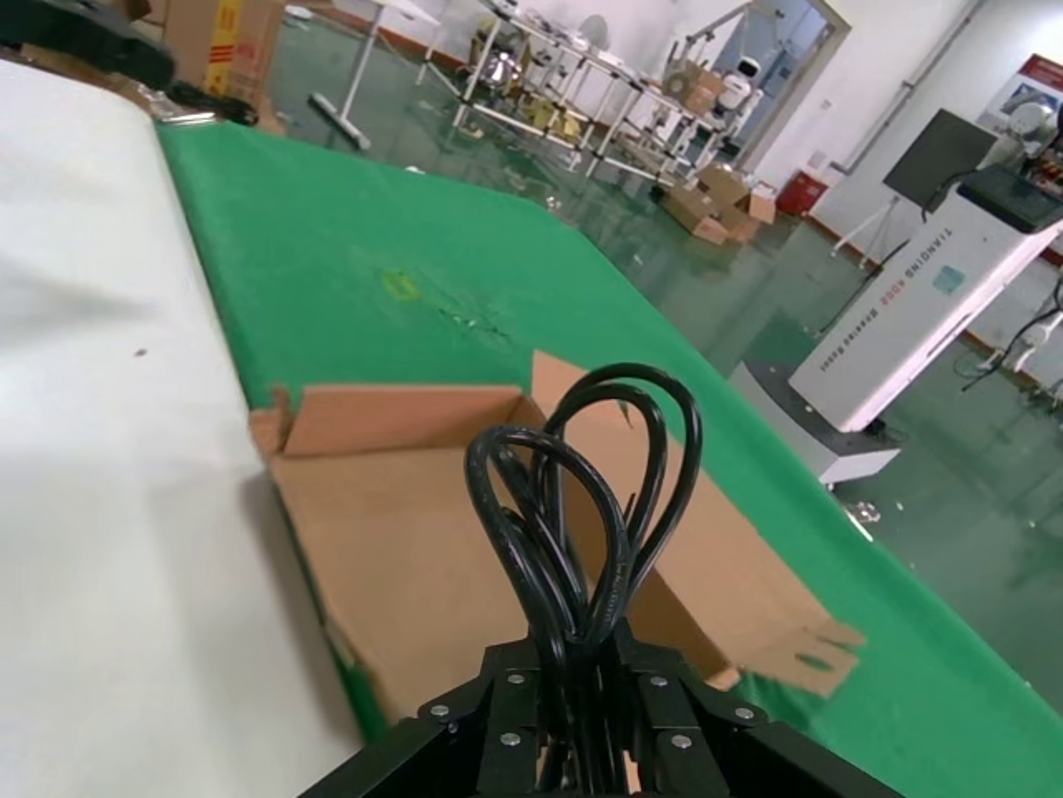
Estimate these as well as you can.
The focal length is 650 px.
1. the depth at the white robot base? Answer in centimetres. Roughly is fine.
219 centimetres
